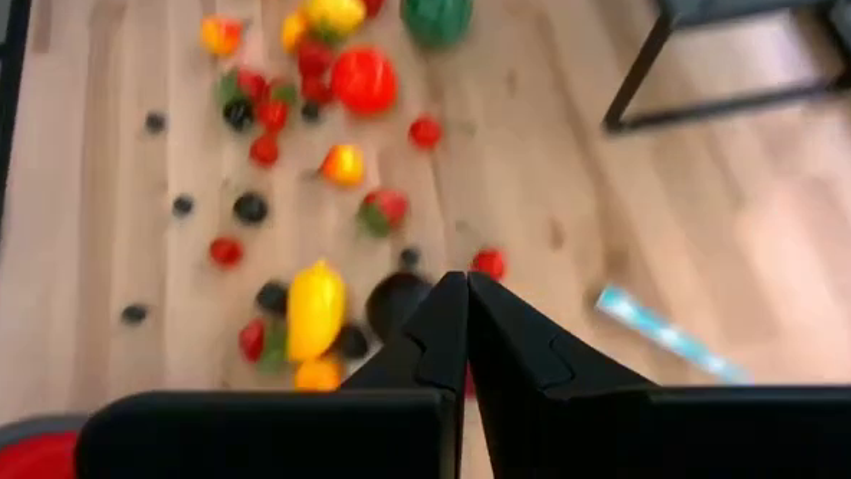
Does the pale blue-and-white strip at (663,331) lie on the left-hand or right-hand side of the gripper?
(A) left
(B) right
B
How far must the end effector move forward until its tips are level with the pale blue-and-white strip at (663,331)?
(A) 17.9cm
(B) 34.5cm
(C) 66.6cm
A
